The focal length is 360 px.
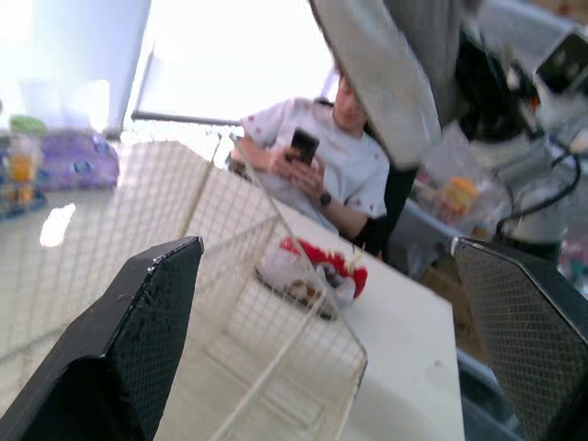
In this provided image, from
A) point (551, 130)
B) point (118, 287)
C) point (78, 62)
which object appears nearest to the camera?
point (118, 287)

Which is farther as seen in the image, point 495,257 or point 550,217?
point 550,217

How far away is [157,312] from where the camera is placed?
0.071 metres

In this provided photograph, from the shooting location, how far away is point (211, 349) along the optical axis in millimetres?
403

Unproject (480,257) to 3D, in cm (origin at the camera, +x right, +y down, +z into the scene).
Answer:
(4.6, 0.9, 8.8)

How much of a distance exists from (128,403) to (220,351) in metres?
0.368

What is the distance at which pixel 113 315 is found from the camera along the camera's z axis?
6.1cm

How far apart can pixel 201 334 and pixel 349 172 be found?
893 millimetres

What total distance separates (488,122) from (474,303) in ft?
0.988

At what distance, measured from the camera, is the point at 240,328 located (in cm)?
44.8

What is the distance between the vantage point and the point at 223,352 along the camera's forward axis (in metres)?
0.407

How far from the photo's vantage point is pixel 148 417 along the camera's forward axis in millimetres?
67

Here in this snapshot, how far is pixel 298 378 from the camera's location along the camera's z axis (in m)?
0.424

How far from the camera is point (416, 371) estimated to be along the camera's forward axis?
1.770ft

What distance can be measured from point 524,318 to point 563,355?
10 mm

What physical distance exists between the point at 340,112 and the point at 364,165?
192 mm

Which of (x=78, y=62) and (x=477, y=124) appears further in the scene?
(x=78, y=62)

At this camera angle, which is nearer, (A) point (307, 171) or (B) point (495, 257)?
(B) point (495, 257)

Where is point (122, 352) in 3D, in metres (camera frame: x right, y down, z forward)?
(-0.028, 0.022, 0.059)

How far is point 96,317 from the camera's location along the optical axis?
0.202ft

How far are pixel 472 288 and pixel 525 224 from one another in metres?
0.348

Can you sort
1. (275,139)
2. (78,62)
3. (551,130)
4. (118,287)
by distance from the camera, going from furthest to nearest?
(275,139) → (78,62) → (551,130) → (118,287)

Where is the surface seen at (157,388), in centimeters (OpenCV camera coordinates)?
(-2.7, 3.3, 7.0)
